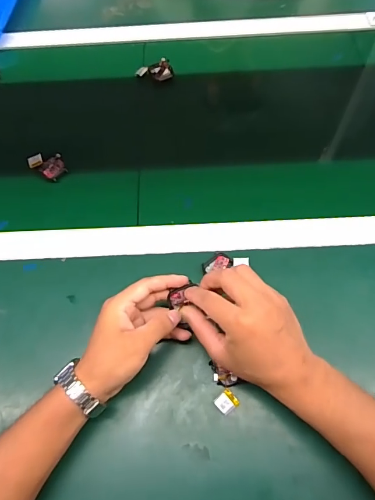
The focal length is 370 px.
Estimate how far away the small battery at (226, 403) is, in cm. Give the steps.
Opposite edges: (218, 409), (234, 395)
Physical size ≈ 2.3 cm
Apparent size = √((234 − 218)² + (409 − 395)²) = 21 px
Distance = focal length × physical size / apparent size = 370 × 2.3 / 21 = 40.5 cm
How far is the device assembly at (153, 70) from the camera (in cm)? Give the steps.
Opposite edges: (136, 76), (169, 61)
Physical size ≈ 6.1 cm
Apparent size = √((169 − 136)² + (76 − 61)²) = 36 px
Distance = focal length × physical size / apparent size = 370 × 6.1 / 36 = 62.7 cm
